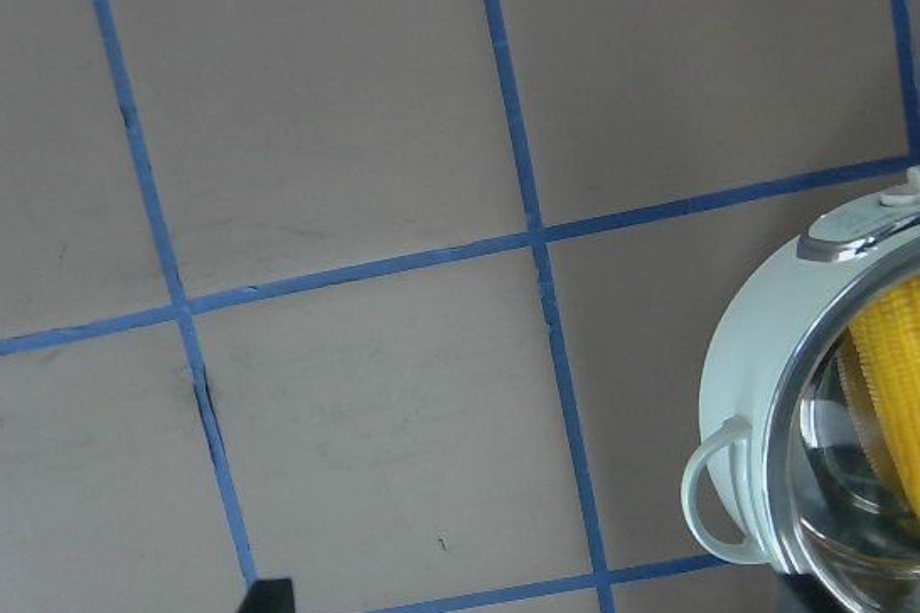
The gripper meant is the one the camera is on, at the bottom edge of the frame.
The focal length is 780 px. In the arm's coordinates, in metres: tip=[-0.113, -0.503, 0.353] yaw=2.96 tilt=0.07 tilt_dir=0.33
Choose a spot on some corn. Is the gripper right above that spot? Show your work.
Corn: pixel (909, 344)
Spot straight below the gripper: (516, 327)
Gap right in the image ≈ 0.204 m
Gap up in the image ≈ 0.006 m (measured in the arm's xy plane; from this camera angle, the point appears below the landing spot)
Image right, in the arm's axes = (cos(yaw), sin(yaw)) = (cos(2.96), sin(2.96)) = (-0.984, 0.181)
Image up, in the arm's axes = (-sin(yaw), cos(yaw)) = (-0.181, -0.984)
Move = gap right × image right + gap up × image up = 0.204 × (-0.984, 0.181) + 0.006 × (-0.181, -0.984) = (-0.202, 0.031) m
New position = tip + move = (-0.113, -0.503) + (-0.202, 0.031) = (-0.315, -0.472) m
Length of the move = √((-0.202)² + 0.031²) = 0.204 m
Lined up (within 0.02 m)? 0.204 ≥ 0.02, so no
